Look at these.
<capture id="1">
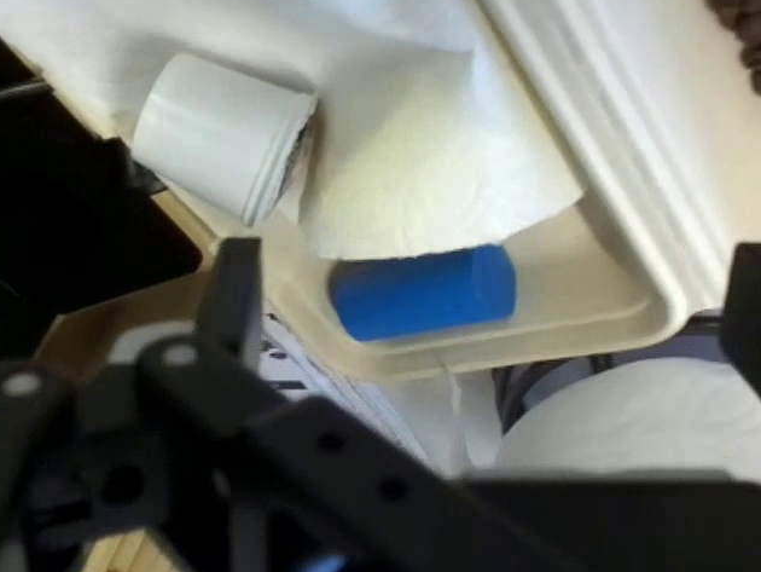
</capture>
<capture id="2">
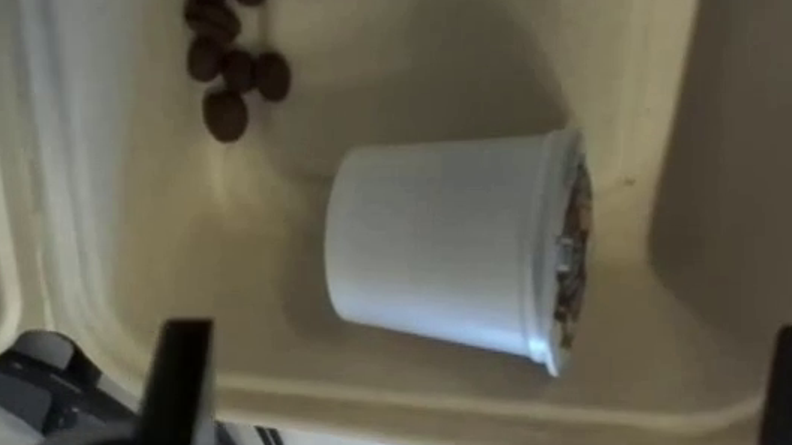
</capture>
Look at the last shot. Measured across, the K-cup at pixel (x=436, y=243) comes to 2.0 inches.
